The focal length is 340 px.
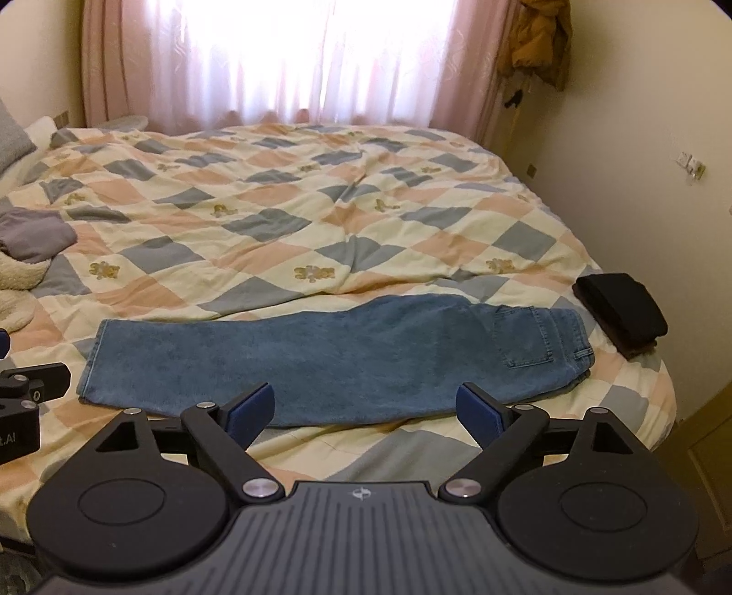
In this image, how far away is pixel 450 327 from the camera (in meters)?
0.568

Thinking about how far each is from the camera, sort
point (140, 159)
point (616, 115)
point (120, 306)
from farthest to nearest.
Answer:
point (616, 115) > point (140, 159) > point (120, 306)

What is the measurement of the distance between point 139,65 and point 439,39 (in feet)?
5.747

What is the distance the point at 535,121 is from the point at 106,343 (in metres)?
2.557

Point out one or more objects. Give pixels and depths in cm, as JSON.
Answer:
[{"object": "checkered quilt", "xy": [320, 220], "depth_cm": 81.3}, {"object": "folded black garment", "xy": [622, 316], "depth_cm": 64.3}]

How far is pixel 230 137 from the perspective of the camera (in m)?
1.120

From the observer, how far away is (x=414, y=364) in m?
0.536

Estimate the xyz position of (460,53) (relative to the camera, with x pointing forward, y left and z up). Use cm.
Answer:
(160.2, -61.0, 155.0)

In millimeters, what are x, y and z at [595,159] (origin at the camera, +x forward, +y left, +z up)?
(1515, -1378, 866)

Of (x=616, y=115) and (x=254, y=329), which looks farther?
(x=616, y=115)

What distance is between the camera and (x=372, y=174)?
40.52 inches

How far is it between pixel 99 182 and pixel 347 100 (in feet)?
4.870

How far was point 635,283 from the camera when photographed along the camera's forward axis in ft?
2.464

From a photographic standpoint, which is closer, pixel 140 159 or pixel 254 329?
pixel 254 329

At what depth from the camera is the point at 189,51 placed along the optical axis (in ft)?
4.211

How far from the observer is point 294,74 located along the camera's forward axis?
156.7 cm

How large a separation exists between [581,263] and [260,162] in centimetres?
106.8

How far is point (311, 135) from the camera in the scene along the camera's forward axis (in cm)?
119.3
